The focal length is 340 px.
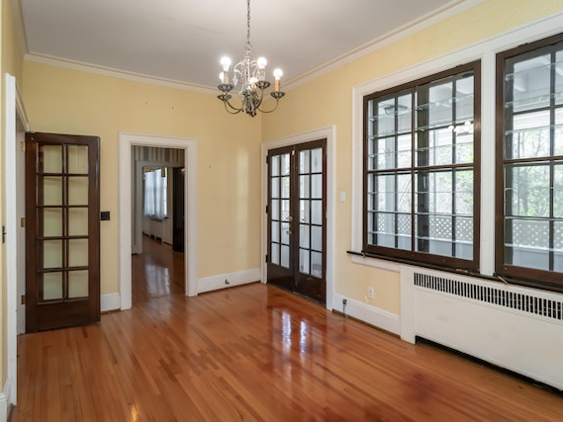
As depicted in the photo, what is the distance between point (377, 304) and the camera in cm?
357

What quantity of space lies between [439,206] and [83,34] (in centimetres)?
373

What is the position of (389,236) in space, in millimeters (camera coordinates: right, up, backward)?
(1109, -265, -3514)

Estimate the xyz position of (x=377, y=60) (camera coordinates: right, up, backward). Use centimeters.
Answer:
(99, 156, -353)

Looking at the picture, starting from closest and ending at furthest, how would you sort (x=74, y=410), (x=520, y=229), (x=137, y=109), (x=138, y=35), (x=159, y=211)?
1. (x=74, y=410)
2. (x=520, y=229)
3. (x=138, y=35)
4. (x=137, y=109)
5. (x=159, y=211)

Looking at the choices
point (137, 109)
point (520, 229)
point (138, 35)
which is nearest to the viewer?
point (520, 229)

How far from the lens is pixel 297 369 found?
8.94 feet

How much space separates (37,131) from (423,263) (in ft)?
13.8

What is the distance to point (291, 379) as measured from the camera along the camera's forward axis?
8.40 feet

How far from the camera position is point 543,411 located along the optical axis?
2.21 m

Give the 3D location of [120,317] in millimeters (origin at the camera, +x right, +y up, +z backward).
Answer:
(-1860, -1232, -3864)

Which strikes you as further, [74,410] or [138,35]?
[138,35]

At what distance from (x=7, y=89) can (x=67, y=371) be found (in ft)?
6.96

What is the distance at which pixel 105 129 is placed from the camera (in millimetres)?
4059

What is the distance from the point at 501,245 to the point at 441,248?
49cm

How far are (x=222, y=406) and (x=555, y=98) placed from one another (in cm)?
312

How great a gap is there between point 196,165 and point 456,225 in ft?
10.9

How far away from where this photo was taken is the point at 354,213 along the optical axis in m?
3.79

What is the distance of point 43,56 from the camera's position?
12.0 ft

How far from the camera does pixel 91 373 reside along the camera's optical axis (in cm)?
263

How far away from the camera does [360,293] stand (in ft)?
12.3

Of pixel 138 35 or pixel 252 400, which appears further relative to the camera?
pixel 138 35

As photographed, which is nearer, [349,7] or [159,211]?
[349,7]
